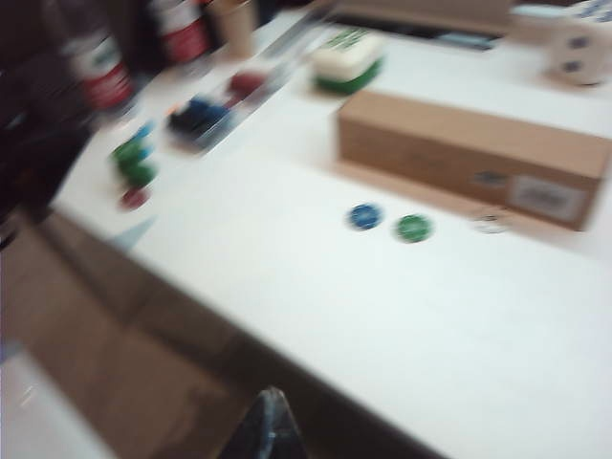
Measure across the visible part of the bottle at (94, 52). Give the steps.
Actual size ≈ 7.4 cm
Edges: (69, 65), (115, 42)
Apparent size = √((115 - 69)² + (65 - 42)²) = 51 px
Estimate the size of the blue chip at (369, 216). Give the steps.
Actual size ≈ 3.5 cm
Edges: (349, 216), (381, 216)
Apparent size = 381 - 349 = 32 px
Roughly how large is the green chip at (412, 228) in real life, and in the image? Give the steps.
Actual size ≈ 3.6 cm
Edges: (397, 228), (431, 228)
Apparent size = 431 - 397 = 34 px
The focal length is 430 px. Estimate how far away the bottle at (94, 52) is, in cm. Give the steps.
Depth = focal length · actual size / apparent size = 430 · 7.4 / 51 = 62.4 cm
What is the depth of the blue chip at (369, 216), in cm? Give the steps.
Depth = focal length · actual size / apparent size = 430 · 3.5 / 32 = 47.0 cm
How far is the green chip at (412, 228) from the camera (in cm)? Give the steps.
Depth = focal length · actual size / apparent size = 430 · 3.6 / 34 = 45.5 cm
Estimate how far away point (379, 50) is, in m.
0.660
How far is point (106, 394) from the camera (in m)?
1.192
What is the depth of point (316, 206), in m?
0.517
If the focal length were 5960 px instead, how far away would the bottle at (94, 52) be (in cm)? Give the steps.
Depth = focal length · actual size / apparent size = 5960 · 7.4 / 51 = 864.8 cm
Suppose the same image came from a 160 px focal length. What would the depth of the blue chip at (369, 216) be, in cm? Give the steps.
Depth = focal length · actual size / apparent size = 160 · 3.5 / 32 = 17.5 cm
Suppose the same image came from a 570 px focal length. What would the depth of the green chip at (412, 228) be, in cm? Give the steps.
Depth = focal length · actual size / apparent size = 570 · 3.6 / 34 = 60.4 cm
